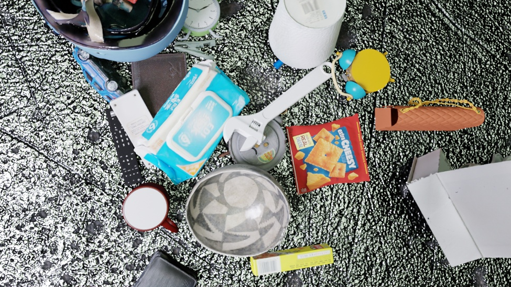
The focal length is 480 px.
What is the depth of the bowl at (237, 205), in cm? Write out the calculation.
Edge pixels: (185, 210), (290, 210)
True size: about 18.3 cm
Size in pixels = 290 - 185 = 105 px
Depth = focal length * true size / size in pixels = 480 * 18.3 / 105 = 83.7 cm
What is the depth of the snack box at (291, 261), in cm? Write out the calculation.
Edge pixels: (250, 266), (332, 253)
True size: about 15.1 cm
Size in pixels = sqrt((332 - 250)^2 + (266 - 253)^2) = 83 px
Depth = focal length * true size / size in pixels = 480 * 15.1 / 83 = 87.3 cm
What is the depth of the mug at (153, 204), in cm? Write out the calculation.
Edge pixels: (125, 197), (178, 231)
True size: about 10.6 cm
Size in pixels = sqrt((178 - 125)^2 + (231 - 197)^2) = 63 px
Depth = focal length * true size / size in pixels = 480 * 10.6 / 63 = 80.8 cm
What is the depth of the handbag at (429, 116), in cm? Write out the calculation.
Edge pixels: (374, 114), (484, 114)
True size: about 21.2 cm
Size in pixels = 484 - 374 = 110 px
Depth = focal length * true size / size in pixels = 480 * 21.2 / 110 = 92.5 cm
